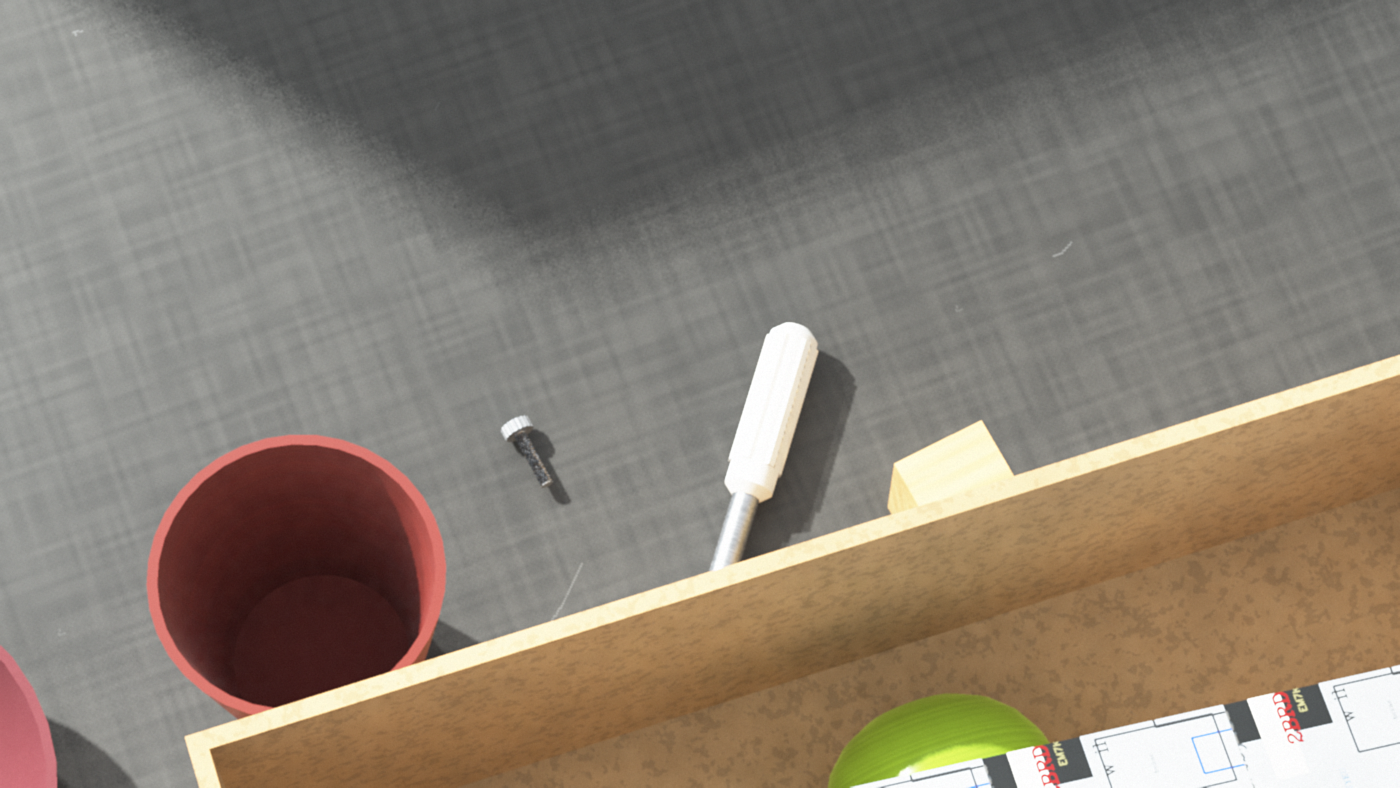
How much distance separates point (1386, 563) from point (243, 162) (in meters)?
0.38

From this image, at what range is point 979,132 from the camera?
4.134ft

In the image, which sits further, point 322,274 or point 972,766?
point 322,274

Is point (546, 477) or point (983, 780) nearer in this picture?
point (983, 780)

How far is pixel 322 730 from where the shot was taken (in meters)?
1.08

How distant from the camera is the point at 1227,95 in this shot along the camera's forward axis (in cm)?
126.5

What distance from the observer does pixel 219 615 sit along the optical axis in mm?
1176

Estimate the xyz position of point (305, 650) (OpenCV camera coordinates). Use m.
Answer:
(-0.120, 0.078, 1.195)

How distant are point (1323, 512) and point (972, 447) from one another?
11.7 cm

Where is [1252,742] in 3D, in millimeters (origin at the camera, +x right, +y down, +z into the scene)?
(154, 97, 1095)

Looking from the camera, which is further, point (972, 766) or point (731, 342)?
point (731, 342)

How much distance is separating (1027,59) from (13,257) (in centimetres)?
33.1

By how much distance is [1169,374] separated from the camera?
1.23 meters

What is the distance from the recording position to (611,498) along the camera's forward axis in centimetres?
121.6

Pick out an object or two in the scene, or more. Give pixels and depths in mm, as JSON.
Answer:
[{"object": "screwdriver", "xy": [765, 433], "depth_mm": 1207}, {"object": "bolt", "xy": [520, 435], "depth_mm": 1217}]

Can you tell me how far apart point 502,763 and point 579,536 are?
0.08 metres

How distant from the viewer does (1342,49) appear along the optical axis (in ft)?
4.17

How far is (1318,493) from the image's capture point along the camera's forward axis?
1191 mm
